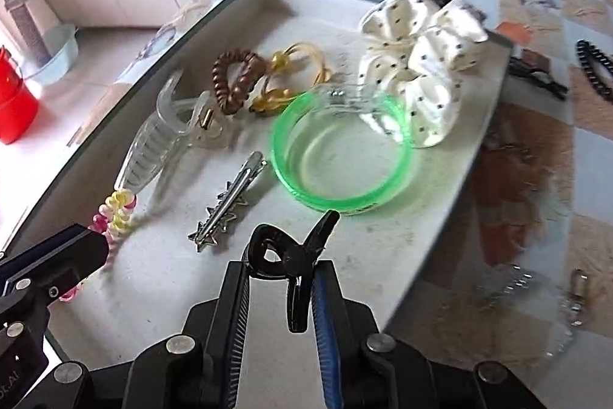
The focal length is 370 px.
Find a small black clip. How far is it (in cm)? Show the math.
Location: (295, 263)
Opposite edges: (245, 251), (313, 271)
Size in pixels = sqrt((313 - 245)^2 + (271 - 251)^2) = 71 px
Actual size: about 2.4 cm
Depth = focal length * actual size / size in pixels = 370 * 2.4 / 71 = 12.5 cm
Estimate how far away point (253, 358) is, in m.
0.166
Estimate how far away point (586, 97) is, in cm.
19.7
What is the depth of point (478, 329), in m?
0.153
